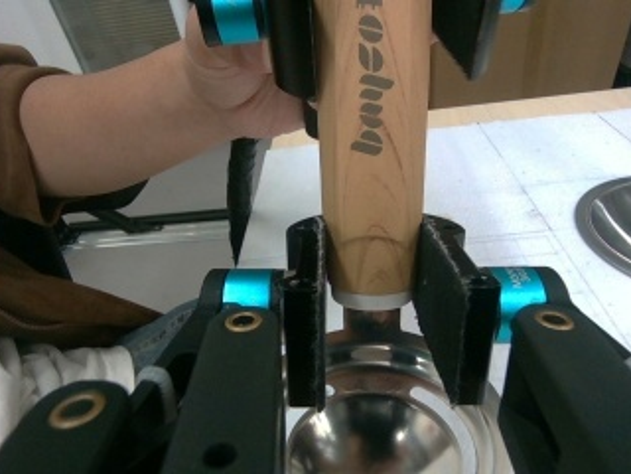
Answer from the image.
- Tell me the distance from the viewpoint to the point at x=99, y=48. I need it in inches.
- about 77 in
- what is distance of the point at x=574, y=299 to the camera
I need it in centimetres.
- about 27 cm
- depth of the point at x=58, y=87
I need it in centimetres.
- about 29 cm
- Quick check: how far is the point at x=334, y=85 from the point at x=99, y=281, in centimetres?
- about 158 cm
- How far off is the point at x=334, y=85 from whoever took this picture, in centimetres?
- about 9 cm
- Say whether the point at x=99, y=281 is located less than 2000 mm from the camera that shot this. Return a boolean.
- true
